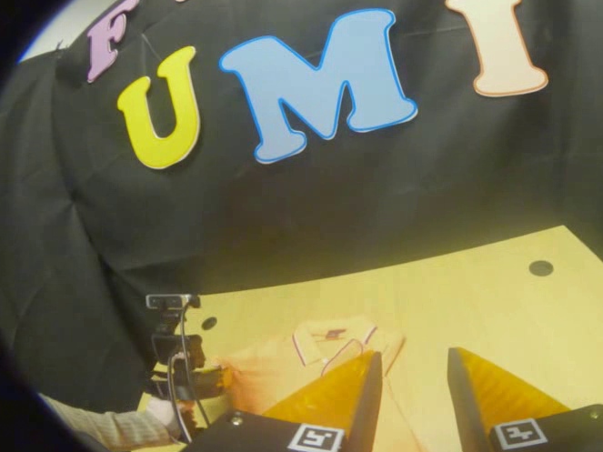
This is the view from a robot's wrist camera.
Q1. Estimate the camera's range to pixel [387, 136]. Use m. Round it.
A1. 0.56 metres

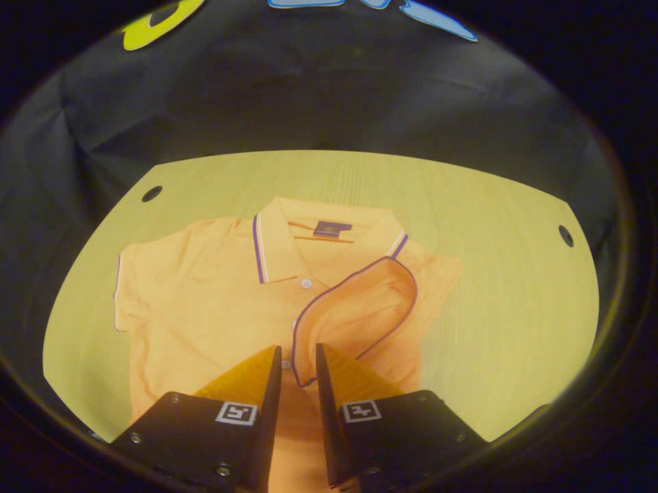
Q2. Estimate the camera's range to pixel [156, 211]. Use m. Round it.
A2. 0.29 metres

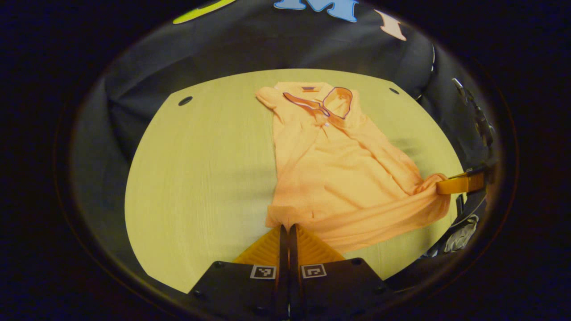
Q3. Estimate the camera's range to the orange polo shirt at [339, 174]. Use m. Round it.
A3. 0.22 metres

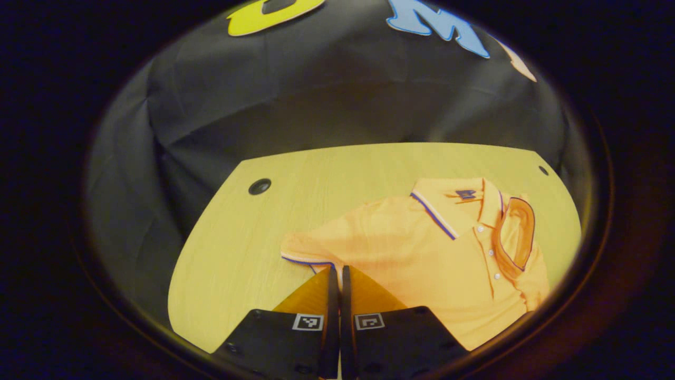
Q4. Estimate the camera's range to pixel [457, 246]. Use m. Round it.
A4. 0.18 metres

